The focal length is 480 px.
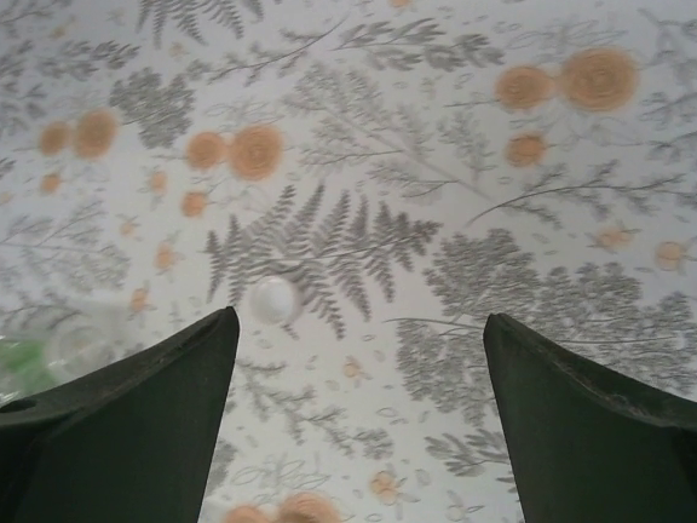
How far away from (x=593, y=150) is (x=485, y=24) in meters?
0.104

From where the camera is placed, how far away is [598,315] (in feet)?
0.798

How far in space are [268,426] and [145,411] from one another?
215 millimetres

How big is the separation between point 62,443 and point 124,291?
303 millimetres

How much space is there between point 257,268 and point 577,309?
0.193m

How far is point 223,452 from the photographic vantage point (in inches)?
11.73

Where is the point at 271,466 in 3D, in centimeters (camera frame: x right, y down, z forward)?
(-4.6, 12.3, 28.7)

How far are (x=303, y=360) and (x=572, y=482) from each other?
21.9cm

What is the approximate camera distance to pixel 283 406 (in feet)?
0.953

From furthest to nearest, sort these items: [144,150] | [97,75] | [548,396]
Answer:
[97,75] → [144,150] → [548,396]

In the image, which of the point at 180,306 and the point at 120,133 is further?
the point at 120,133

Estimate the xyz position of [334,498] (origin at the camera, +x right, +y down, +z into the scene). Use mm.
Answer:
(-8, 135, 272)

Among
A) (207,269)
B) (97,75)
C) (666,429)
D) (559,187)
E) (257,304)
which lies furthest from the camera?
(97,75)

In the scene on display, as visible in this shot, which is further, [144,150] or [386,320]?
[144,150]

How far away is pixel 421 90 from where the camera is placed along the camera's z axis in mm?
295

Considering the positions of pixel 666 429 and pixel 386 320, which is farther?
pixel 386 320

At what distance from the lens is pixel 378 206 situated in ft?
0.958

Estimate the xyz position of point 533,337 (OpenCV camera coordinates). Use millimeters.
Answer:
(46, 19, 116)

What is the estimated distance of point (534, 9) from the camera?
28.0 centimetres

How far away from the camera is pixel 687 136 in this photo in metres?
0.243

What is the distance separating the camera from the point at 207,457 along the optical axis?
0.124 m

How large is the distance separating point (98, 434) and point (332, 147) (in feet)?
0.842

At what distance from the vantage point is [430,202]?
0.282 m
